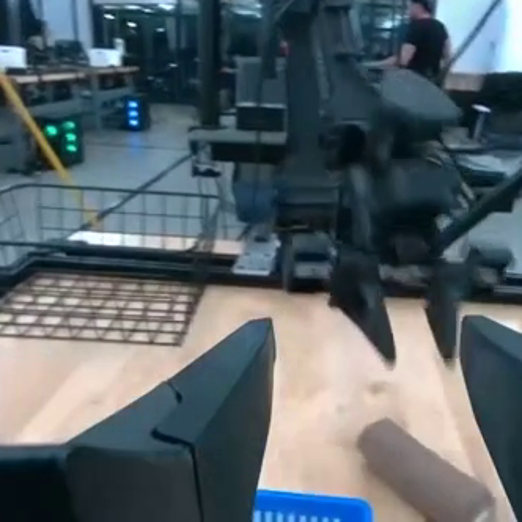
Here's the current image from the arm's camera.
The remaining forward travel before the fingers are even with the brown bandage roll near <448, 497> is 17.8 cm.
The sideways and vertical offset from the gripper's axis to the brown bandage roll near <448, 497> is 7.8 cm right and 23.3 cm down.
